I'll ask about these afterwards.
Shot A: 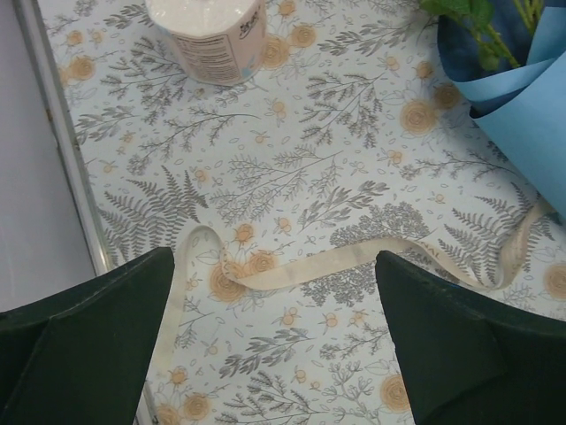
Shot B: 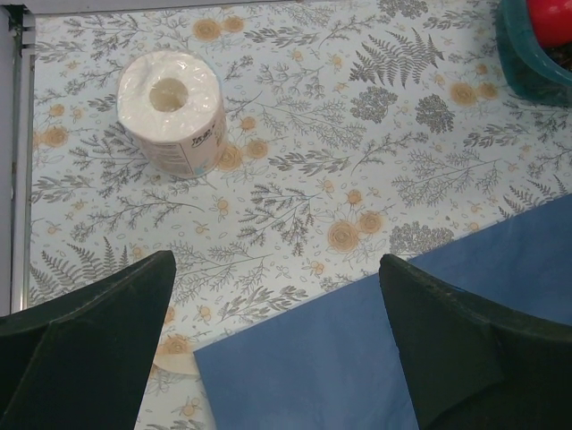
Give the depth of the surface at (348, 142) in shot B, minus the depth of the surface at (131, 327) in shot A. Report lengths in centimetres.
37.0
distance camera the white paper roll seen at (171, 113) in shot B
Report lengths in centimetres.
35.3
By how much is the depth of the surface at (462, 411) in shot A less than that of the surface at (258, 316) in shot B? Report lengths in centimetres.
33.0
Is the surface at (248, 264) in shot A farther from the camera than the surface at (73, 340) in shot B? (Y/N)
Y
